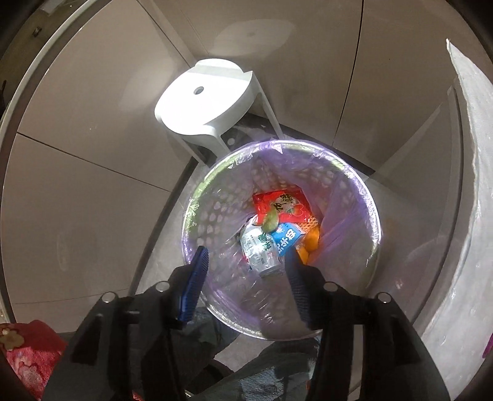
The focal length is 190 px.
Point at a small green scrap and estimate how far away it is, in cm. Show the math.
Pixel: (271, 222)
Opposite edges: (265, 233), (276, 209)
Size in the image = √((276 - 265)² + (233 - 209)²) = 26 px
Physical size ≈ 5.6 cm
Depth = focal length × physical size / size in the image = 190 × 5.6 / 26 = 40.9 cm
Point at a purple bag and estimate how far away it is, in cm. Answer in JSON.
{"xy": [345, 197], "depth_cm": 23.3}
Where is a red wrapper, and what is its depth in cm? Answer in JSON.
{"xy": [282, 205], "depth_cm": 40.3}
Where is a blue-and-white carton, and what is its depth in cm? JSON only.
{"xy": [288, 241], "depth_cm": 40.4}
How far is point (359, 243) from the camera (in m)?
0.212
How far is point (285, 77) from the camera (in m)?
0.445
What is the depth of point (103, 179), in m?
0.485
